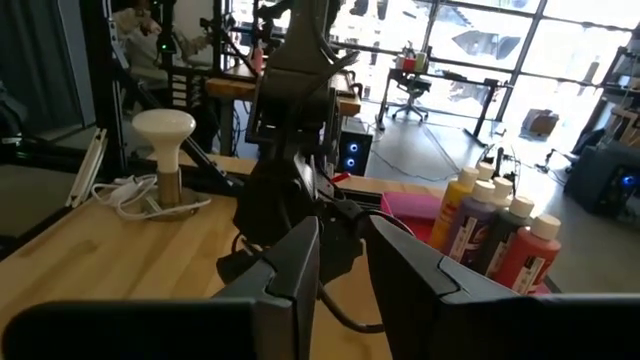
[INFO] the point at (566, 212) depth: 2765 mm.
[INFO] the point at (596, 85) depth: 3524 mm.
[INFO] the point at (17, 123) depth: 657 mm.
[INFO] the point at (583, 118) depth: 3615 mm.
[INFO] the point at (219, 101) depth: 1725 mm.
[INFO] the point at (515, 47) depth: 3953 mm.
